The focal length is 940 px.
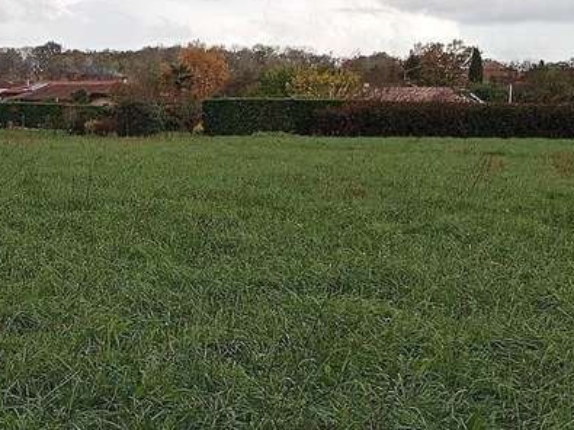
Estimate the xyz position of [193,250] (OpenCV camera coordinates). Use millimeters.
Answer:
(-633, 240, 6303)

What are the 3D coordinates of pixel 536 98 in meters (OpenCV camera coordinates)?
(10.87, -5.20, 45.30)

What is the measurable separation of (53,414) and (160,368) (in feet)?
1.98

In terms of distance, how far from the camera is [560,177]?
520 inches

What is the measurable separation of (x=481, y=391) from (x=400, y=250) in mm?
2893

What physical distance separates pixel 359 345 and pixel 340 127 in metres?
29.8

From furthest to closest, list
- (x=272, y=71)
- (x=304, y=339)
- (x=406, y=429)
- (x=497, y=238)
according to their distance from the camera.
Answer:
(x=272, y=71) > (x=497, y=238) > (x=304, y=339) > (x=406, y=429)

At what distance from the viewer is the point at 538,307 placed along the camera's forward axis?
5.18 meters

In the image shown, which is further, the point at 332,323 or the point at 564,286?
the point at 564,286

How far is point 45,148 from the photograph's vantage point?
1764 cm

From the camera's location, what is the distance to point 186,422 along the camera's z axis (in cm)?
317

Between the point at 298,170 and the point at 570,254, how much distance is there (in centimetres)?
649

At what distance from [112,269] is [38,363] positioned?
191 centimetres

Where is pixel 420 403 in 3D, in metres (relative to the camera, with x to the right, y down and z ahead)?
(0.46, 0.68, 3.51)

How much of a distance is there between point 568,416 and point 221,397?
3.97 ft

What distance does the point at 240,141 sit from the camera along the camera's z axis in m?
24.0

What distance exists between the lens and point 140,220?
7.45 meters

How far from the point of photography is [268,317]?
4.56 meters

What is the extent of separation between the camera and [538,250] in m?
6.93

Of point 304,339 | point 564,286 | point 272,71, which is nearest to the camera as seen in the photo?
point 304,339

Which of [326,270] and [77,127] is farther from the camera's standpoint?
[77,127]

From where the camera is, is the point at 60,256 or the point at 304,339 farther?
the point at 60,256

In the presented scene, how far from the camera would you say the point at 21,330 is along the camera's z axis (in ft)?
13.4
